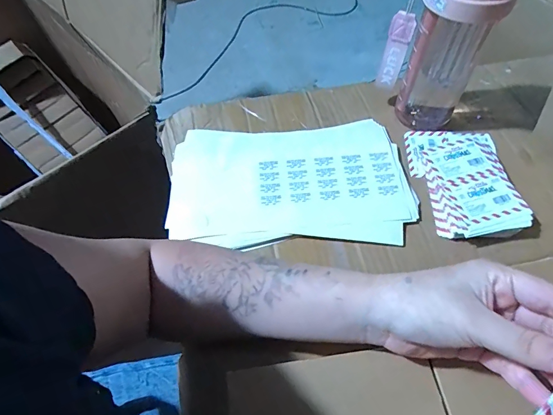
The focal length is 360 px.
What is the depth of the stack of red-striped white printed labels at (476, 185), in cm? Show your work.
Opposite edges: (404, 134), (532, 226)
Real size ≈ 17.8 cm
Size in pixels = √((532 - 404)² + (226 - 134)²) = 158 px
Distance from the camera = focal length × real size / size in pixels = 360 × 17.8 / 158 = 40.6 cm
